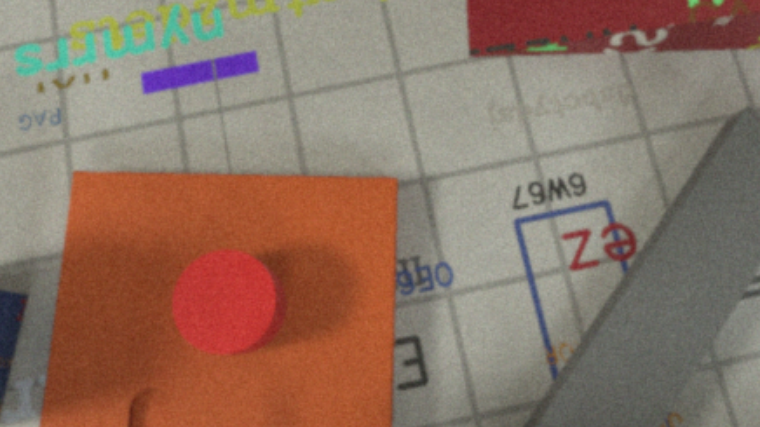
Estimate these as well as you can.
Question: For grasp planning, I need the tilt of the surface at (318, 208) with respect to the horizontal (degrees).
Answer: approx. 0 deg

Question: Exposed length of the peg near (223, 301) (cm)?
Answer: approx. 1.6 cm

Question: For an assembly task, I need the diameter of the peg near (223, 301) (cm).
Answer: approx. 2.2 cm

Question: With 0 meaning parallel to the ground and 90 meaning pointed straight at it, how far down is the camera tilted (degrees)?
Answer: approx. 79 deg

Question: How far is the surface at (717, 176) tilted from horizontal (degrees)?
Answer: approx. 0 deg

